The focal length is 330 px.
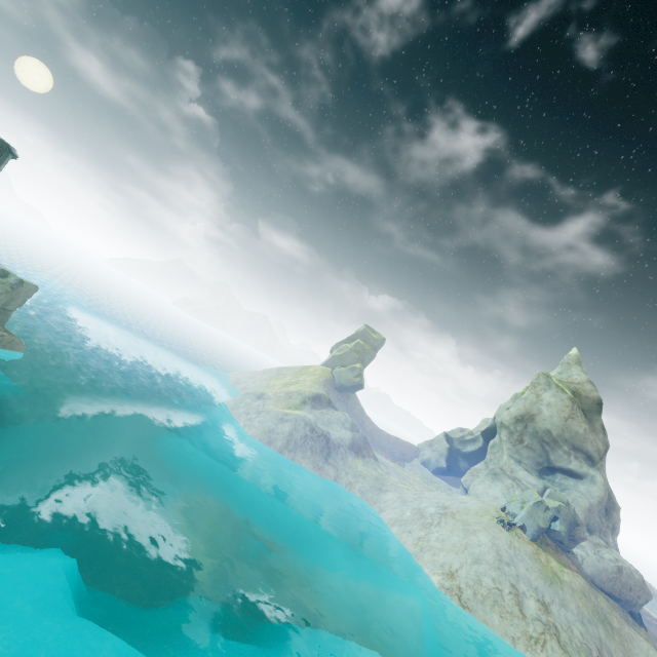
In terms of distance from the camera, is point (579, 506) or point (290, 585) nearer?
point (290, 585)

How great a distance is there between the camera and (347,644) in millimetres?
18344

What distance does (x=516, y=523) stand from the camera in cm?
3469

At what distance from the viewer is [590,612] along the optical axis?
2941 centimetres

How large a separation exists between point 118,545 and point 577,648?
119 feet

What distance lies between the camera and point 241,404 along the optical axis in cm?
4744

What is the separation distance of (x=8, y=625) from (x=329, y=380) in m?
58.7

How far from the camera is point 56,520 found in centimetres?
2198

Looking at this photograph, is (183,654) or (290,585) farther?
(290,585)

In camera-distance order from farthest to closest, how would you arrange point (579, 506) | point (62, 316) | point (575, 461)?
point (62, 316) > point (575, 461) > point (579, 506)

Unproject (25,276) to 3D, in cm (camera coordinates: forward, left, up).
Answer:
(7706, 7116, 1216)

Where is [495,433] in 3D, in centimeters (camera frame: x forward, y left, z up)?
(5912, -3002, -1894)

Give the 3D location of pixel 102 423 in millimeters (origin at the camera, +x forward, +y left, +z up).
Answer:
(39562, 27261, -11436)

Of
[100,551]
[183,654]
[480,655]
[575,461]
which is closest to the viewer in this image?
[183,654]

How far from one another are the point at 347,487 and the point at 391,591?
46.3ft

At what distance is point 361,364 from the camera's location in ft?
244

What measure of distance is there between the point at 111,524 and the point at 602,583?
45.5 metres

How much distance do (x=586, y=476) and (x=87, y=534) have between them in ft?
174

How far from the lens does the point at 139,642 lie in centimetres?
1466

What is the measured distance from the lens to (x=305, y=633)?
18875mm

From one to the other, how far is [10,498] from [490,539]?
3944 cm

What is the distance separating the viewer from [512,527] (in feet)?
112

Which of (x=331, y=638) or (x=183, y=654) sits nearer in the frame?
(x=183, y=654)
